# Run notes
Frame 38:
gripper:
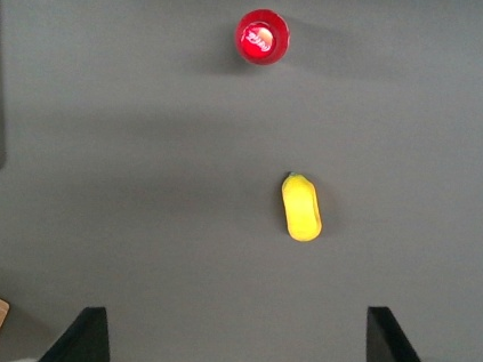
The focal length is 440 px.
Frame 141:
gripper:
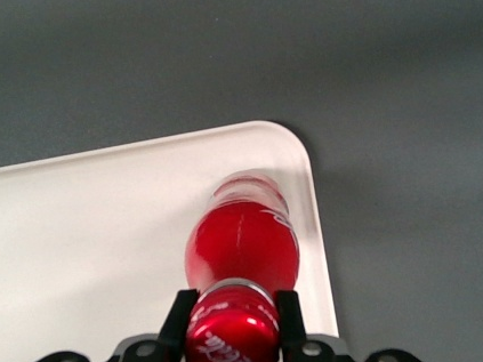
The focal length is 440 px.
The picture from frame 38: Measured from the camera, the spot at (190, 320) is 64.4 cm away.
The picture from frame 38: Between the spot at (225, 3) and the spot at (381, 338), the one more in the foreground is the spot at (381, 338).
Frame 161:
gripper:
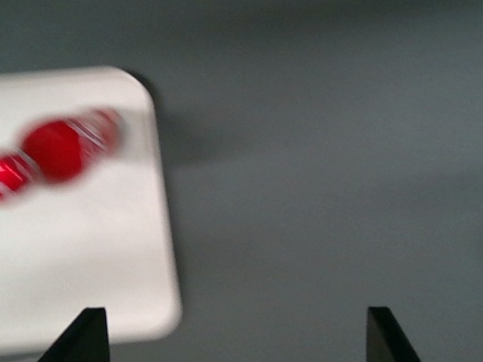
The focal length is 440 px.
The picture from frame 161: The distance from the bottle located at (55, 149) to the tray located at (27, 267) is 21.8 cm.
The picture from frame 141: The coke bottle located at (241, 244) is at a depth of 16.4 cm.
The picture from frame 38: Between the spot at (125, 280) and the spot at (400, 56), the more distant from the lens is the spot at (125, 280).
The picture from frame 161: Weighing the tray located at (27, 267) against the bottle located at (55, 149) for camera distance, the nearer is the bottle.
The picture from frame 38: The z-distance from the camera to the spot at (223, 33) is 50.8 cm.
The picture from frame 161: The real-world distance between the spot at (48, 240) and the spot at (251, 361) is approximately 24.1 cm.
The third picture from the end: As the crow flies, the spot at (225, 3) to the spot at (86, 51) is 17.7 cm.
